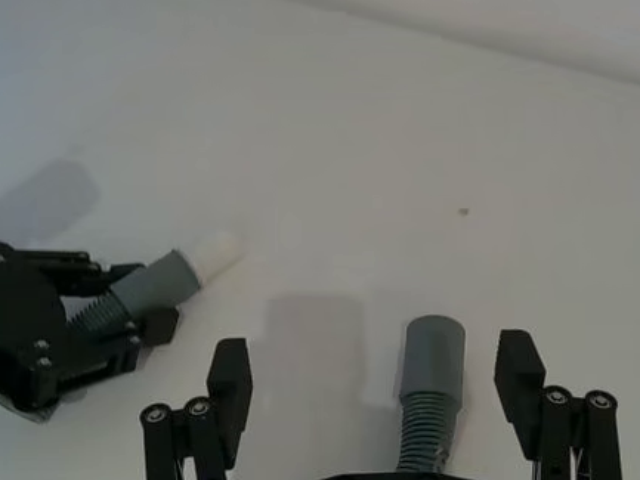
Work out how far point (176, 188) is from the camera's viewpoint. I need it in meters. 0.391 m
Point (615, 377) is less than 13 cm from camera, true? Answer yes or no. No
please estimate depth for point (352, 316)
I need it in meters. 0.318 m
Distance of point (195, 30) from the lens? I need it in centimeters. 49.7 cm
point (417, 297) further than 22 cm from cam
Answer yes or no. Yes
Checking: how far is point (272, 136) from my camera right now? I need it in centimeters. 41.0 cm
